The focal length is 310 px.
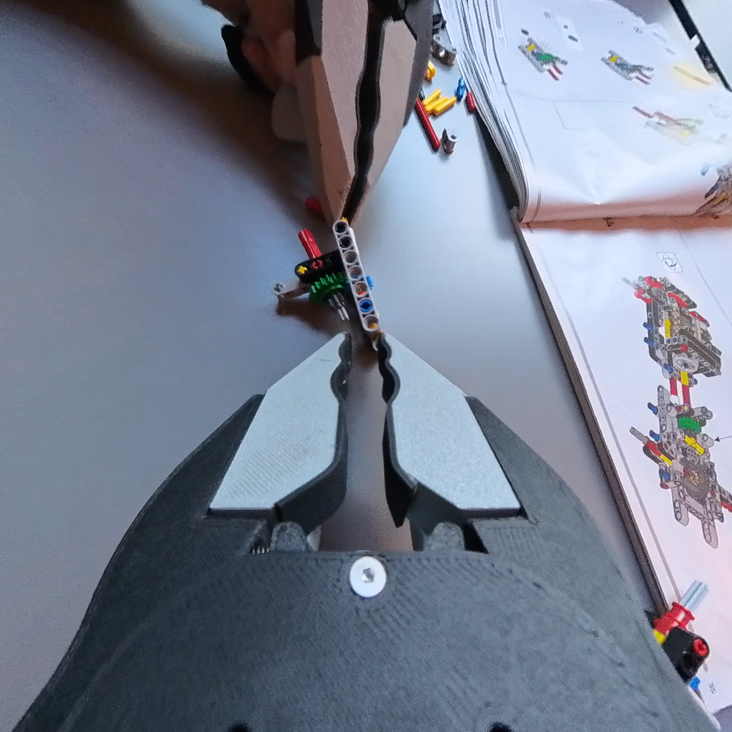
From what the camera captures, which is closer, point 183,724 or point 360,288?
point 183,724

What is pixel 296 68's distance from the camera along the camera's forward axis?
132mm

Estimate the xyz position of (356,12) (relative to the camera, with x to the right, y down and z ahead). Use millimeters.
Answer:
(-4, -151, 131)

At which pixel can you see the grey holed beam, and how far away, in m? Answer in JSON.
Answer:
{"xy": [355, 277], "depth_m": 0.146}

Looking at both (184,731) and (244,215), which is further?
(244,215)

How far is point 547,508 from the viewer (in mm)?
64

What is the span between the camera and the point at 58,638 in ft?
0.371

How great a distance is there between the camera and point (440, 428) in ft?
0.275

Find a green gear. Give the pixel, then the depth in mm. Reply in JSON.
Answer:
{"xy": [323, 291], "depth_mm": 152}

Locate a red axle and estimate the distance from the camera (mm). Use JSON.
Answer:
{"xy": [308, 242], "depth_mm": 158}

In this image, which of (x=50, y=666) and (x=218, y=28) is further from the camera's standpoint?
(x=218, y=28)

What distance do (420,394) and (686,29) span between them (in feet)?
1.793

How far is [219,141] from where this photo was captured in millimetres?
191

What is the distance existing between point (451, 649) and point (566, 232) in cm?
24.1

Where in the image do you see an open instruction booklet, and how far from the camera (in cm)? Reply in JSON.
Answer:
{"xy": [633, 277], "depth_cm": 20.1}

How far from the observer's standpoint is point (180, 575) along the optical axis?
0.053m

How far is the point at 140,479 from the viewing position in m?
0.132

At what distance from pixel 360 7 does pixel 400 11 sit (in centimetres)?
3.1

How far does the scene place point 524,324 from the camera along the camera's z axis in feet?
0.605

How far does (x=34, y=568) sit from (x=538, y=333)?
0.849 ft

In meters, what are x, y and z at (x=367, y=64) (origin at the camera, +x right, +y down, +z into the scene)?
(0.001, -0.147, 0.149)
